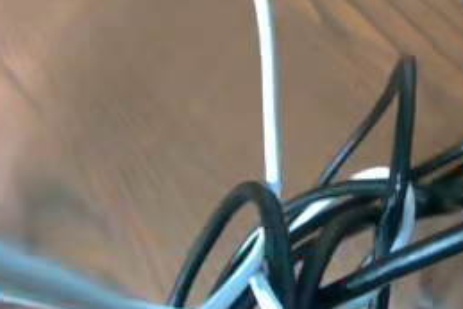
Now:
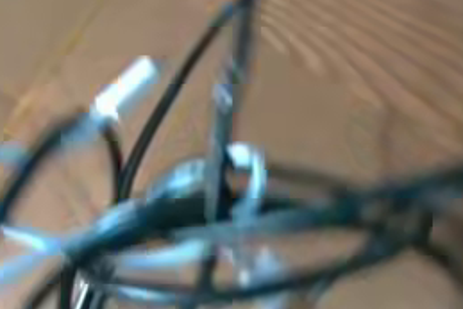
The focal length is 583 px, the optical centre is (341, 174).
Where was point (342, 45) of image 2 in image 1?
out of view
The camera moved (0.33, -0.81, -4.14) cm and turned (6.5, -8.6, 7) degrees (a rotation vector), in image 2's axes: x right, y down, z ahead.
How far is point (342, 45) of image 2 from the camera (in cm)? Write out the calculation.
Match in image 1: out of view, so can't triangulate
Estimated depth ≈ 45.1 cm
